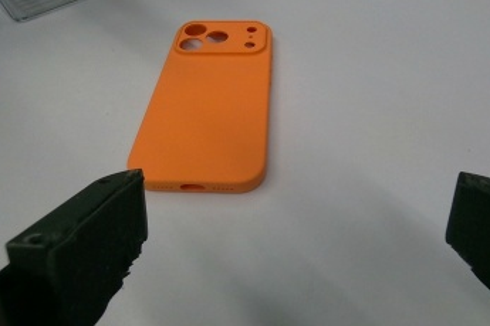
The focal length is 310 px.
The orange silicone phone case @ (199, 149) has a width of 7.3 centimetres.
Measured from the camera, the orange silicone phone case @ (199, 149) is 16.8 centimetres away.
